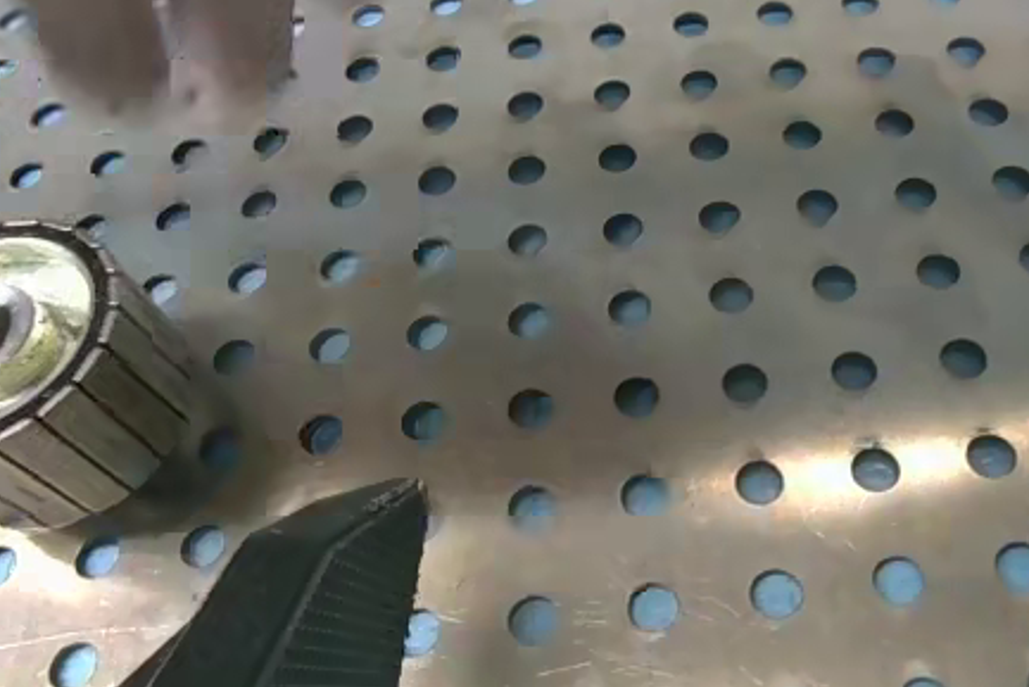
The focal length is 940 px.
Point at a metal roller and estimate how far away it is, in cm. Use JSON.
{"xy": [36, 372], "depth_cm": 12.0}
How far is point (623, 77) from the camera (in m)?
0.181
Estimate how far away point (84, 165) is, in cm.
17.7
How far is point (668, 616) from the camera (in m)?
0.126
